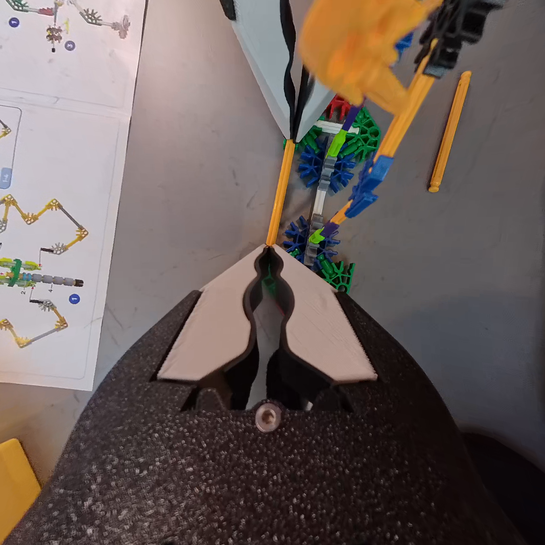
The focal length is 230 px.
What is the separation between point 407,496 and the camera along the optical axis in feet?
0.135

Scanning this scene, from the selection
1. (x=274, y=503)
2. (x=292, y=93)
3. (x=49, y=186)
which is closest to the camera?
(x=274, y=503)

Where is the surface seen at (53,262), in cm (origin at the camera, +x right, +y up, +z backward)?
(-14.6, 0.7, -15.3)

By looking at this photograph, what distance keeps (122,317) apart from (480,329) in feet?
0.829

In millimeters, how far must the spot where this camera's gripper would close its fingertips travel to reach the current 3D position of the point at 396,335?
107

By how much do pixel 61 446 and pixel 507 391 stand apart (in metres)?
0.313

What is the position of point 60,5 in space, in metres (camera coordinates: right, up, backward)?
(-0.142, 0.179, -0.153)

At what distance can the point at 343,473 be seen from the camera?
0.144 ft

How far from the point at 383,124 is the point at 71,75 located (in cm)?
21.6

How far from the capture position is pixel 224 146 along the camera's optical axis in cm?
15.9

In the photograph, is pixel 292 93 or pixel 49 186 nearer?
pixel 292 93

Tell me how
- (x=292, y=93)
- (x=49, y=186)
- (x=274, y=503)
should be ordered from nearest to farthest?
(x=274, y=503) < (x=292, y=93) < (x=49, y=186)

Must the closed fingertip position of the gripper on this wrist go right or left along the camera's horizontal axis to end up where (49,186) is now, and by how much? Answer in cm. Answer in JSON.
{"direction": "left", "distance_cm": 14.9}

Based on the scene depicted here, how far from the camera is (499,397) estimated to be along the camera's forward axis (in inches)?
6.52

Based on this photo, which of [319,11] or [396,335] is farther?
[396,335]

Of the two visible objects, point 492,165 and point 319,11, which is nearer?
point 319,11

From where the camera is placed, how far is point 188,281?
157mm

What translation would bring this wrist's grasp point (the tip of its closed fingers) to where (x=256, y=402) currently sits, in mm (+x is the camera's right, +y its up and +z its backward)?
(-11, -105, -6)

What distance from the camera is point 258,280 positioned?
0.338 ft

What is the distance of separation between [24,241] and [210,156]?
5.34 inches

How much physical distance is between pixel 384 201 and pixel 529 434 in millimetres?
199

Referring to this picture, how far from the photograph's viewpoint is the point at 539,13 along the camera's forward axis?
0.551 ft

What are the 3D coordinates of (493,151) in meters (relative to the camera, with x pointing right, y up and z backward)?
(0.161, 0.088, -0.167)

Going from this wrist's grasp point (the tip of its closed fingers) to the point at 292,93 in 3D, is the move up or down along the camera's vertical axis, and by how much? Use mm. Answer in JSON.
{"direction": "up", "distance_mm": 83}

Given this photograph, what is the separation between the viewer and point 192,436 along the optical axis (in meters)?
0.049

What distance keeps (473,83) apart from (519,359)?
0.667 feet

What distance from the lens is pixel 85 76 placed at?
0.506ft
